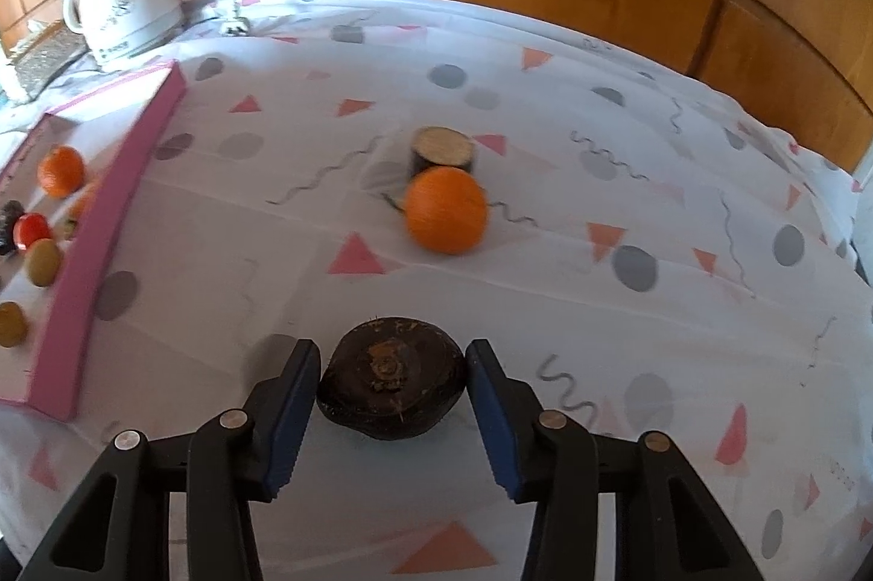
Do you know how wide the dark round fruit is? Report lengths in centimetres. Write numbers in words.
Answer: four centimetres
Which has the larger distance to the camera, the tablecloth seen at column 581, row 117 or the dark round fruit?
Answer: the tablecloth
